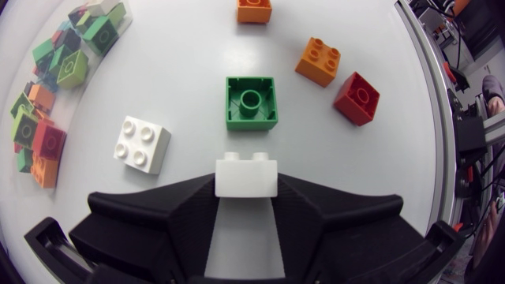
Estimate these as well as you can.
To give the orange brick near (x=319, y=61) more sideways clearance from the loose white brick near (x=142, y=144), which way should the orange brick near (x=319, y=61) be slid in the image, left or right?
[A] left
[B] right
B
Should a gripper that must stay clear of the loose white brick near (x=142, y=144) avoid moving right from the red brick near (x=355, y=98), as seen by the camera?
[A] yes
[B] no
B
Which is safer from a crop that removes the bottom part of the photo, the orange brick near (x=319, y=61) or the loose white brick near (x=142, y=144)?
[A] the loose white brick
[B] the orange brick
B
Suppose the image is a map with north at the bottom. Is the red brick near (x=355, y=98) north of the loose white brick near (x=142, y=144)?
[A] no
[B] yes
A
